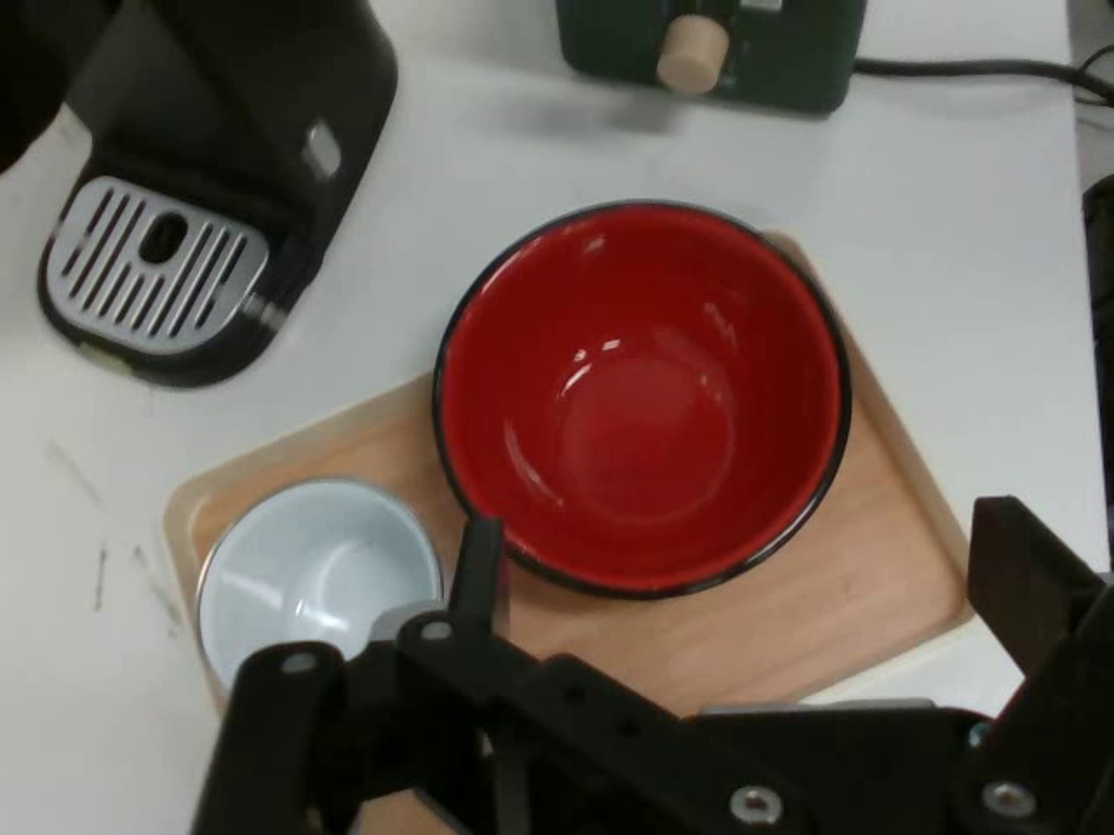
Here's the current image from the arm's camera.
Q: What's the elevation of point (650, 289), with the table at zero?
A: ~4.0cm
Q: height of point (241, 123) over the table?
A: ~9.5cm
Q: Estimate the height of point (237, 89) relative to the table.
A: ~11.2cm
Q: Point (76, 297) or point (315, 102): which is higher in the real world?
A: point (315, 102)
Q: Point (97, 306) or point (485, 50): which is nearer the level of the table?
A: point (485, 50)
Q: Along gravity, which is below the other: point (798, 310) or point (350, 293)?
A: point (350, 293)
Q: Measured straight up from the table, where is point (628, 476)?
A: ~1.7cm
